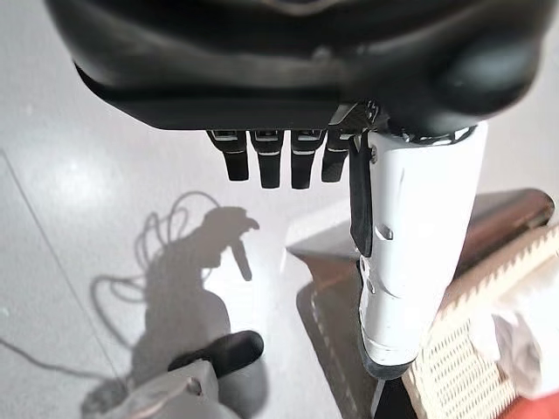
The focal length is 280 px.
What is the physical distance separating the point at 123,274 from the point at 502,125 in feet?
3.700

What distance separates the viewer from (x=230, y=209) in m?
0.614

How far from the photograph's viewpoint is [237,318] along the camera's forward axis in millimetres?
570

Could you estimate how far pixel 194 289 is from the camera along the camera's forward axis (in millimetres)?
559

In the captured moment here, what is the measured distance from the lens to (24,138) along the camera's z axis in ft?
1.782

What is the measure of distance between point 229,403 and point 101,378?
0.769 ft

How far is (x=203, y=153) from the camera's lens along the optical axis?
63.0 cm

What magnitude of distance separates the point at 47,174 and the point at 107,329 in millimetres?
315

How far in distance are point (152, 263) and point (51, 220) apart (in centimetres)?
19.7

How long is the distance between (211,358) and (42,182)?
0.462 m

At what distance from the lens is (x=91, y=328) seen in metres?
0.506

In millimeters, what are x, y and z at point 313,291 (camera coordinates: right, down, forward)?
(58, 190, 619)

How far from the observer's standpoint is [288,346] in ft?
1.974

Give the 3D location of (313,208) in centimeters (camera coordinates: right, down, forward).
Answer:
(6.2, 0.9, 66.3)

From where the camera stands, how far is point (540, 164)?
92.5cm

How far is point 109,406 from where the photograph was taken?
0.490 metres

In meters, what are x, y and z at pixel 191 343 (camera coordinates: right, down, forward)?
(-0.180, 0.264, 0.539)

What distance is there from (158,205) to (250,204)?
7.34 inches
